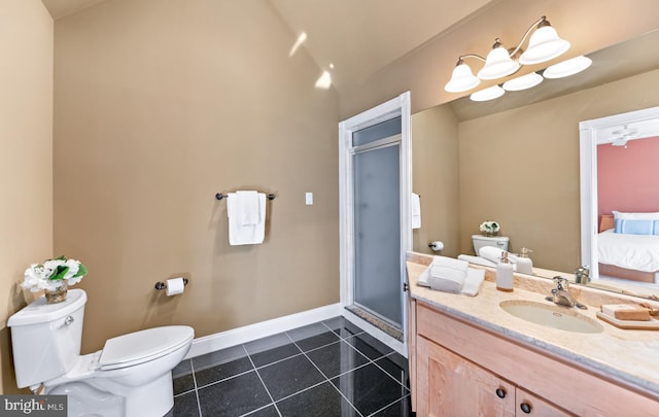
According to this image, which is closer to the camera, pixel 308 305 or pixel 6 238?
pixel 6 238

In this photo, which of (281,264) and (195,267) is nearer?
(195,267)

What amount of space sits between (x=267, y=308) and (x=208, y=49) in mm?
2268

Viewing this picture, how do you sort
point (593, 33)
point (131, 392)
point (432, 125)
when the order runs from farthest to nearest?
point (432, 125), point (131, 392), point (593, 33)

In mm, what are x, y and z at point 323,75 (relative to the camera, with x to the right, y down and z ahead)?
(-58, -1364, 2703)

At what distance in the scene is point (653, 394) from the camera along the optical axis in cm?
67

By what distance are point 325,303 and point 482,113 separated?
2.19 metres

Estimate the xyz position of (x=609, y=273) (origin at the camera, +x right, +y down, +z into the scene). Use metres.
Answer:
(1.25, 0.29, 1.18)

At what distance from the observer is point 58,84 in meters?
1.67

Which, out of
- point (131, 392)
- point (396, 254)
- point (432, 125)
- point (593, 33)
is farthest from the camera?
point (396, 254)

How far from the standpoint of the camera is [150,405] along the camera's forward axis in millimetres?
1495

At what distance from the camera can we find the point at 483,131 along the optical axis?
165cm

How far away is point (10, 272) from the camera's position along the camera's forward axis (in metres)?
1.24

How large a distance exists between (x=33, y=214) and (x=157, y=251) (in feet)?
2.24

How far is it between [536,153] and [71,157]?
2790mm

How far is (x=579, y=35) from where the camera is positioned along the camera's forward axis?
121 centimetres

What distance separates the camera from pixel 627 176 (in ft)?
3.72

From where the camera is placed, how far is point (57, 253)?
5.55 ft

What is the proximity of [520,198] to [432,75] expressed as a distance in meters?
1.01

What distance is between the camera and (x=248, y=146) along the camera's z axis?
2318mm

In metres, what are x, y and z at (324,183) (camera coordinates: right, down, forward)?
(-0.05, -0.26, 2.74)

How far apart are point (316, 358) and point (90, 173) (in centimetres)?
209

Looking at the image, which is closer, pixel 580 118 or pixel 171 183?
pixel 580 118
